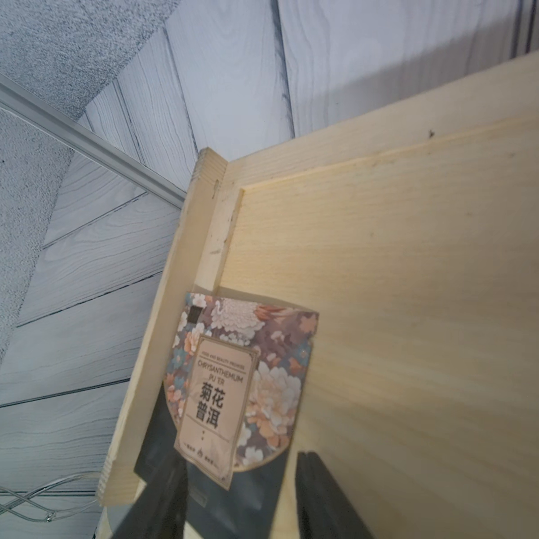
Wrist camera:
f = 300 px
wrist-cam gripper alignment to the beige label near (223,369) (cm; count left and down as positive): 0.9, -0.2
the beige label range from camera (cm): 12.7
